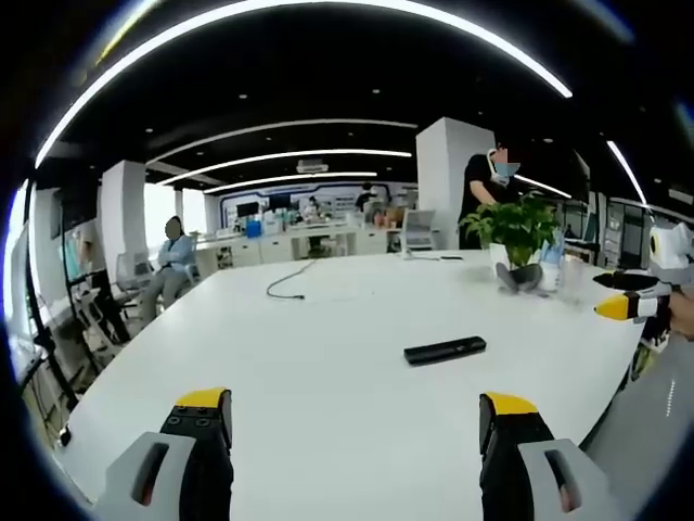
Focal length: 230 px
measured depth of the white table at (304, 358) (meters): 0.37
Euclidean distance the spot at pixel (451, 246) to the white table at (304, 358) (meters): 2.86
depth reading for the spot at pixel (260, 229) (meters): 3.13
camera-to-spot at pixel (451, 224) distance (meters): 2.83
